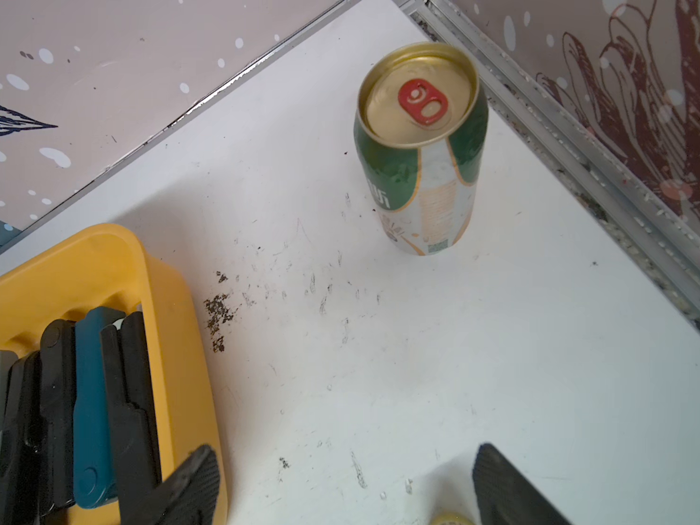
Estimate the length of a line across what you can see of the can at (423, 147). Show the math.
Actual span ≈ 6.0 cm
Opposite edges: (354, 138), (481, 156)
Span in pixels = √((481 − 354)² + (156 − 138)²) = 128 px
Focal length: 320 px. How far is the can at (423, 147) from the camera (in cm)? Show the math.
Distance from the camera = focal length × actual span / span in pixels = 320 × 6.0 / 128 = 15.0 cm
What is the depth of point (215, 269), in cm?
28.9
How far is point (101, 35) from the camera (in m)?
0.31
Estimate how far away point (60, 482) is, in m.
0.23
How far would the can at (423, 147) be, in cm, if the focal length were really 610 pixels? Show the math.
Distance from the camera = focal length × actual span / span in pixels = 610 × 6.0 / 128 = 28.6 cm
